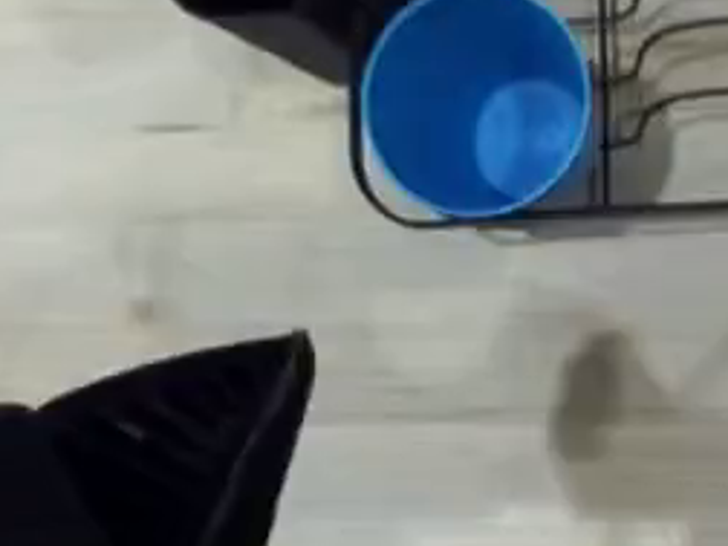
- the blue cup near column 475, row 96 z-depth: 42.5 cm
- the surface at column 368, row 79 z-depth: 35.7 cm
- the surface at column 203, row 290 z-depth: 49.9 cm
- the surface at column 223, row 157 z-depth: 50.3 cm
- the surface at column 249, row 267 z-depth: 49.3 cm
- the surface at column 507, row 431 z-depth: 44.8 cm
